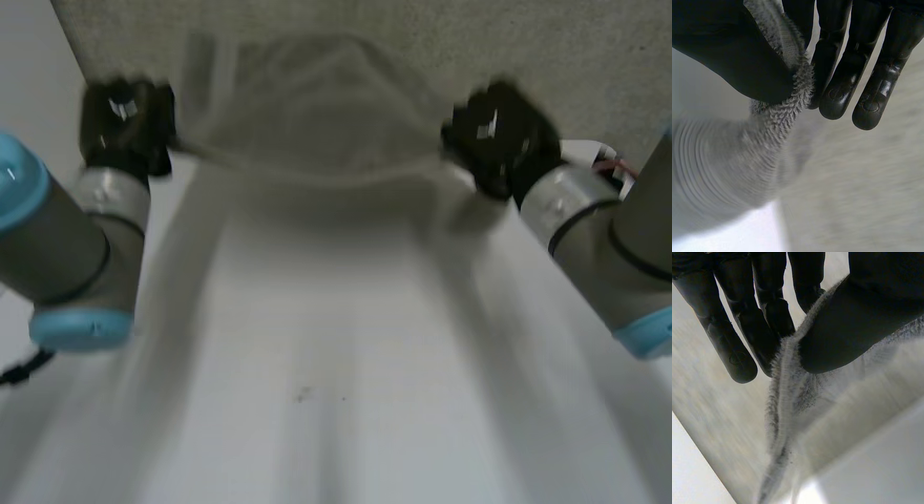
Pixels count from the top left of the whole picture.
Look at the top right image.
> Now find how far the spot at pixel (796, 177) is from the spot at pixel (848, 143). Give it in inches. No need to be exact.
7 inches
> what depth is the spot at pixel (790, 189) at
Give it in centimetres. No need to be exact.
62 centimetres
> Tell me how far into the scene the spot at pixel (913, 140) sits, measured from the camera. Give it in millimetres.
559 millimetres
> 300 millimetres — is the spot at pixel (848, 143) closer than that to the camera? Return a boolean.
False
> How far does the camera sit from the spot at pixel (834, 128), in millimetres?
620 millimetres
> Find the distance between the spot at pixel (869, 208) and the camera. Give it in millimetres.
560 millimetres
